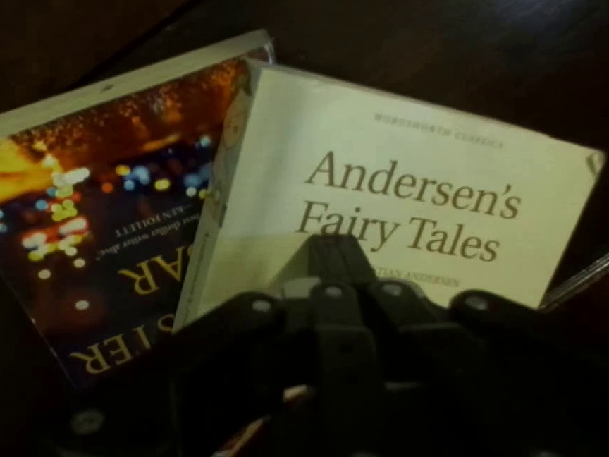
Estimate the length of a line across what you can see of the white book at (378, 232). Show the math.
True span ~ 12.4 cm
Opposite edges: (209, 190), (550, 276)
Span in pixels = sqrt((550 - 209)**2 + (276 - 190)**2) = 352 px
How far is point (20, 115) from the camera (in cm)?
16.7
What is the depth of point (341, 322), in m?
0.112
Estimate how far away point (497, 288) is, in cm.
18.1
